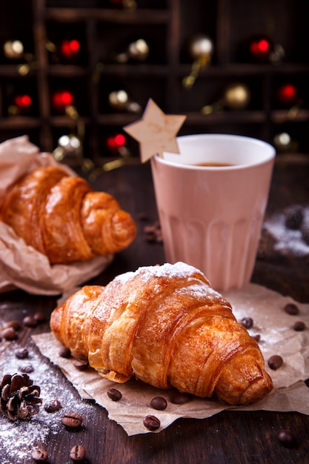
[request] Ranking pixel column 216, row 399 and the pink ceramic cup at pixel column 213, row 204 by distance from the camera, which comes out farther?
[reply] pink ceramic cup at pixel column 213, row 204
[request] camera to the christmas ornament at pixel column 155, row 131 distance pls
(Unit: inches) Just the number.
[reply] 24.8
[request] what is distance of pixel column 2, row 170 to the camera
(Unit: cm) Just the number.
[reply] 67.7
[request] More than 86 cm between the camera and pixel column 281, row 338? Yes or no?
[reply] No
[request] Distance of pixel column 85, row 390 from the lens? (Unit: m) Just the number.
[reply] 0.537
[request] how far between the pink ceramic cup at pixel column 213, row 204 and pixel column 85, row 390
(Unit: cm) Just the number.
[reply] 16.2
